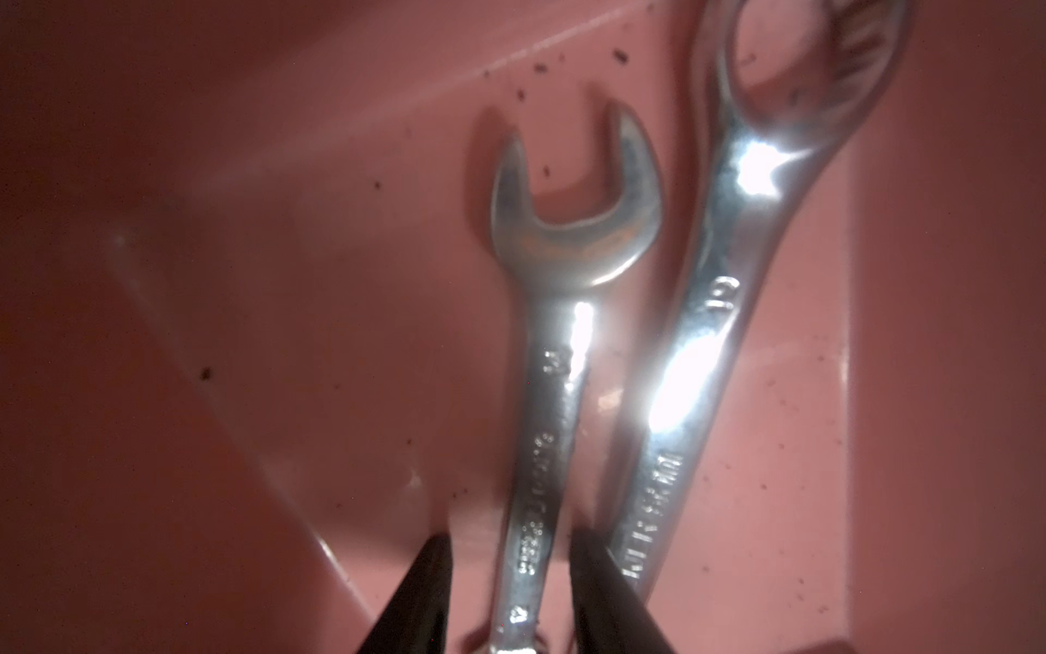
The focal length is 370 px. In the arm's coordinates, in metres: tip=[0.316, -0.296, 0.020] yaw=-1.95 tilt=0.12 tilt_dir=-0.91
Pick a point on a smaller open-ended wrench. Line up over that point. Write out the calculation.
Smaller open-ended wrench: pixel (564, 260)
Where the gripper would land: (518, 536)
Offset right in the image ~ 0.008 m
Offset up in the image ~ 0.068 m
Image right, in the arm's axes = (cos(yaw), sin(yaw)) = (cos(-1.95), sin(-1.95)) = (-0.370, -0.929)
Image up, in the arm's axes = (-sin(yaw), cos(yaw)) = (0.929, -0.370)
Move = offset right * image right + offset up * image up = 0.008 * (-0.370, -0.929) + 0.068 * (0.929, -0.370) = (0.060, -0.033) m
New position = tip + move = (0.316, -0.296) + (0.060, -0.033) = (0.376, -0.329) m
Distance to move = sqrt(0.060**2 + (-0.033)**2) = 0.068 m
Lined up before moving (within 0.02 m)? 0.068 >= 0.02, so no
